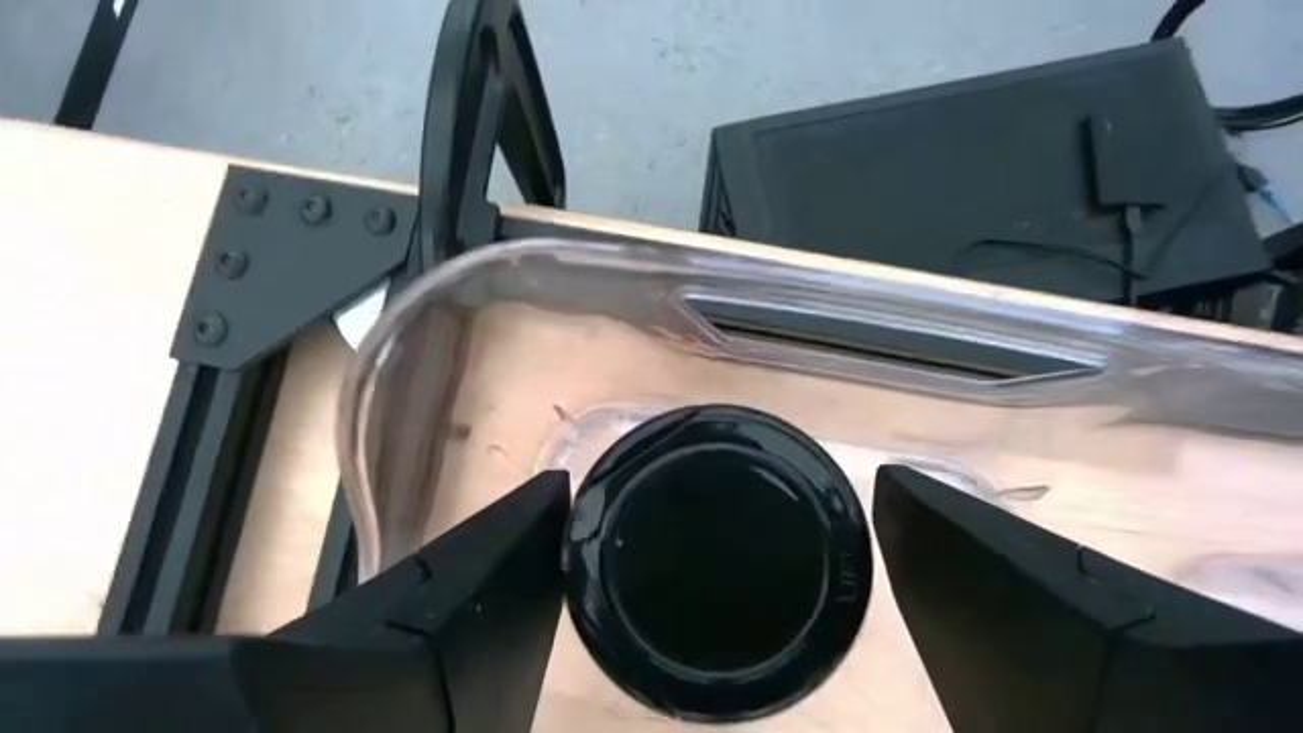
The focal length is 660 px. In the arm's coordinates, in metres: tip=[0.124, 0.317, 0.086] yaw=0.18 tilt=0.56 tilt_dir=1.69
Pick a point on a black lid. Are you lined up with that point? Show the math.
Black lid: at (717, 560)
Where the gripper would land: (717, 488)
Gap right in the image ~ -0.003 m
Gap up in the image ~ -0.011 m
Image right, in the arm's axes = (cos(yaw), sin(yaw)) = (cos(0.18), sin(0.18)) = (0.984, 0.179)
Image up, in the arm's axes = (-sin(yaw), cos(yaw)) = (-0.179, 0.984)
Move = gap right * image right + gap up * image up = -0.003 * (0.984, 0.179) + (-0.011) * (-0.179, 0.984) = (-0.001, -0.011) m
Goal = tip + move = (0.124, 0.317) + (-0.001, -0.011) = (0.123, 0.306) m
Distance to move = sqrt((-0.001)**2 + (-0.011)**2) = 0.011 m
Lined up (within 0.02 m)? 0.011 < 0.02, so yes
